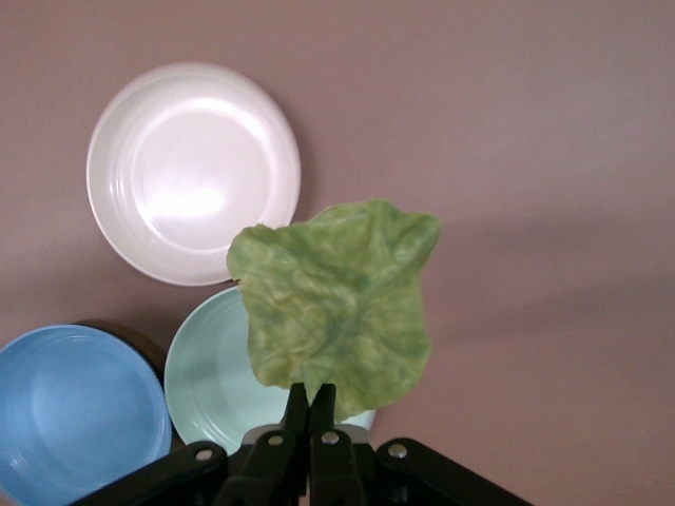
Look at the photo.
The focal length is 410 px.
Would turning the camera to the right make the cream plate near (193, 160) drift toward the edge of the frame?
yes
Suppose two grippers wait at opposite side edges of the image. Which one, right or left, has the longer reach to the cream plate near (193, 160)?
right
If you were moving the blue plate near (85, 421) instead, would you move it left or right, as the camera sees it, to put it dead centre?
right
